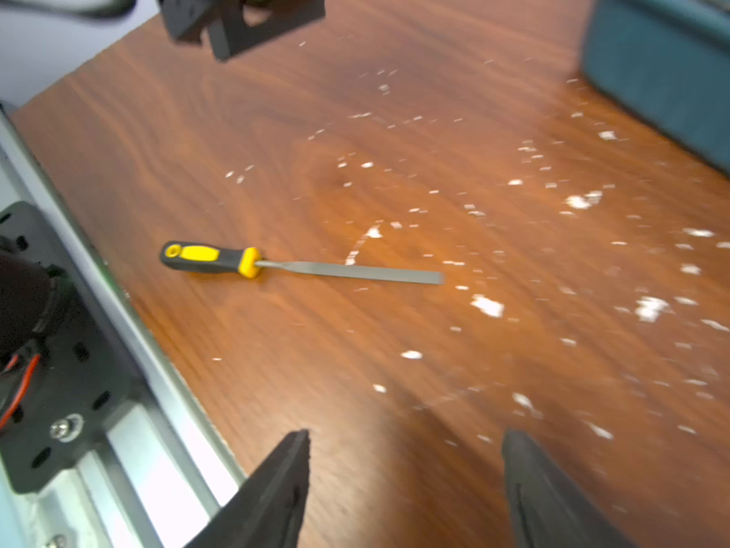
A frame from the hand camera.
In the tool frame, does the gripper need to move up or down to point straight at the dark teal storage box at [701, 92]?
Up.

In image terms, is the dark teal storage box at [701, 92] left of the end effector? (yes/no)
No.

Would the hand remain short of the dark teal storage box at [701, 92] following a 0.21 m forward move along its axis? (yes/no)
No.

